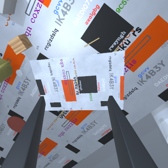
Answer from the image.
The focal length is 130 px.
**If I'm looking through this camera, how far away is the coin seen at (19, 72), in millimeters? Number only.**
434

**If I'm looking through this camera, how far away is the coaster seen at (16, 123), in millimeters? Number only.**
558

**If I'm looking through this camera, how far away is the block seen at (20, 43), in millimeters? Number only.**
346

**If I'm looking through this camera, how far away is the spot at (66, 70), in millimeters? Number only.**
414

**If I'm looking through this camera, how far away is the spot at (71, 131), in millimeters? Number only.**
549

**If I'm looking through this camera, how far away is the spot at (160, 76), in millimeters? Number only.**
396

